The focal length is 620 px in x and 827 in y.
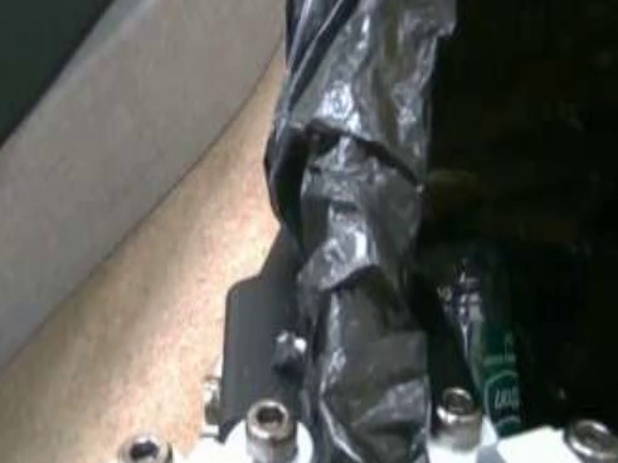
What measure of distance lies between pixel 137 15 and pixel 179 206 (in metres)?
0.16

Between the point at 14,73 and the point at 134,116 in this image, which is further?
the point at 134,116

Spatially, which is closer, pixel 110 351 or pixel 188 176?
pixel 110 351

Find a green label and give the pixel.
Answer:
(499, 368)

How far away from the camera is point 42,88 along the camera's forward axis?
52.4 centimetres

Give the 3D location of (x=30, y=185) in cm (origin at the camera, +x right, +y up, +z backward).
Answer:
(-25.5, 3.2, -53.9)

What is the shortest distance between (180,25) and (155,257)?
0.18 m

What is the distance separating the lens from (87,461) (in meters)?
0.51

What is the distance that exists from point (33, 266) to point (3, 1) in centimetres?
19.4

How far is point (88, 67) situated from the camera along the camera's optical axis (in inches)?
21.41

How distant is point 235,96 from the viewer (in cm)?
68.7

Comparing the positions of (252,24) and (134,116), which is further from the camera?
(252,24)

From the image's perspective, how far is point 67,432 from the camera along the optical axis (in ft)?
1.75

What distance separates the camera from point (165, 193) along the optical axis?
0.66 metres

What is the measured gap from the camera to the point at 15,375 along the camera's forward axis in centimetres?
58.2

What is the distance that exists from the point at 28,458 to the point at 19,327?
0.348 feet

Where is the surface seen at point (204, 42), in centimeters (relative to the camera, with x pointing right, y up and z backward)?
(-10.8, 14.5, -62.7)

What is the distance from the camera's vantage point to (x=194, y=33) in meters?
0.61
